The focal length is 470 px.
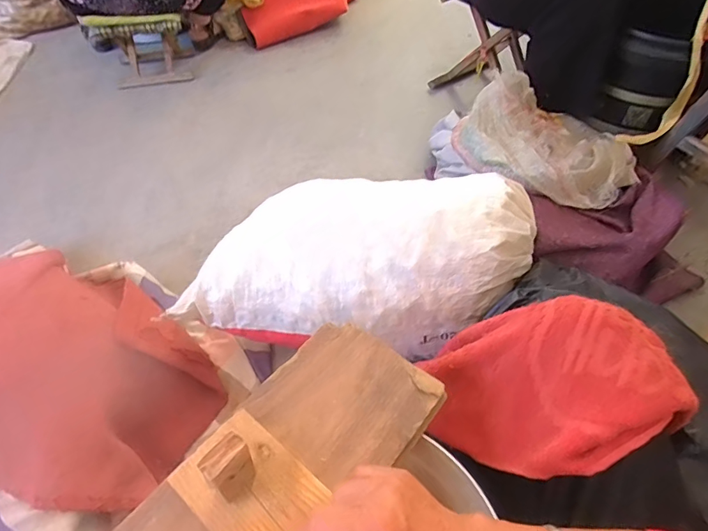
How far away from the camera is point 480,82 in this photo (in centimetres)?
147.0

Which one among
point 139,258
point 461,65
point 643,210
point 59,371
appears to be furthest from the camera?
point 461,65

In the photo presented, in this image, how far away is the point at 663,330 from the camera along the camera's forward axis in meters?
0.583

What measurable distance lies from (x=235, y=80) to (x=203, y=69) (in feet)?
0.391

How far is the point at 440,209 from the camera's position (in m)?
0.700

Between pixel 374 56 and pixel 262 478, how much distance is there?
1591 mm

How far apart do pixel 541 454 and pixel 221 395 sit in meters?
0.548

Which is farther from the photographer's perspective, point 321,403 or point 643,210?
point 643,210

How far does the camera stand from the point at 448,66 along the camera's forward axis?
1571 mm

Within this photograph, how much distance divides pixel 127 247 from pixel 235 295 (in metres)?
0.452

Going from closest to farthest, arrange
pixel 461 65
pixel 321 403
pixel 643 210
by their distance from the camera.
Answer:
1. pixel 321 403
2. pixel 643 210
3. pixel 461 65

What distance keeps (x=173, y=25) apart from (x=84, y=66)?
0.393 m

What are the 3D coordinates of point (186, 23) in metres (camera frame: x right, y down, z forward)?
(-0.582, -0.841, 1.622)

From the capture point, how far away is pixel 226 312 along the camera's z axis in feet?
2.466

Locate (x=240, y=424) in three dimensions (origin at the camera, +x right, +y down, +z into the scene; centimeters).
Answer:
(-11.0, 15.3, 45.1)

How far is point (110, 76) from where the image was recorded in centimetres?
152.7

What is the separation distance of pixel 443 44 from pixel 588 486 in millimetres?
1635

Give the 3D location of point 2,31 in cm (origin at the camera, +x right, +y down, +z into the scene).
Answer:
(-128.9, -86.0, 172.6)

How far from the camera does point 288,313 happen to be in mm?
727

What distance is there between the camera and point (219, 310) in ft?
2.459

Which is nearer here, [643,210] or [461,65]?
[643,210]

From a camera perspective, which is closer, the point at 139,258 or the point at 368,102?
the point at 139,258

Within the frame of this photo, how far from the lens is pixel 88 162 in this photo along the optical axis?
4.101 feet
